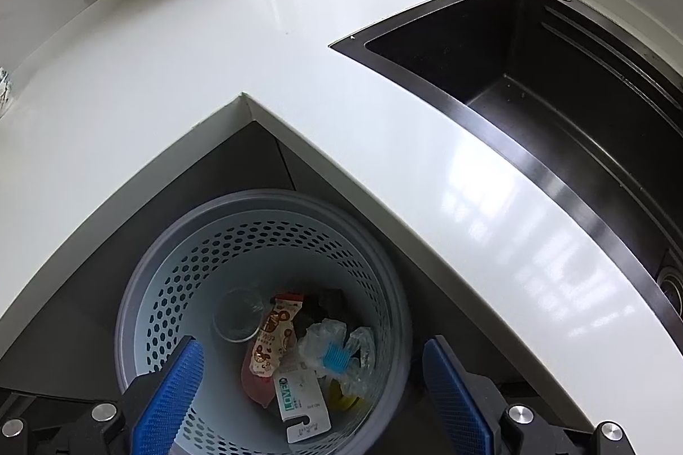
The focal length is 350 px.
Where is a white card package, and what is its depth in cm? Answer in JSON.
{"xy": [302, 399], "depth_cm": 38.4}
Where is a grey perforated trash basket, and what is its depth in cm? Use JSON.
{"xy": [175, 282], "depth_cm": 35.1}
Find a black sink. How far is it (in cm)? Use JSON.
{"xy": [565, 101], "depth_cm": 42.2}
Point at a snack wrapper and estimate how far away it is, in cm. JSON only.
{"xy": [274, 335], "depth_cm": 42.8}
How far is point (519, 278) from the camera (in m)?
0.181
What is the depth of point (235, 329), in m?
0.461
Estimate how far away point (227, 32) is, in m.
0.335
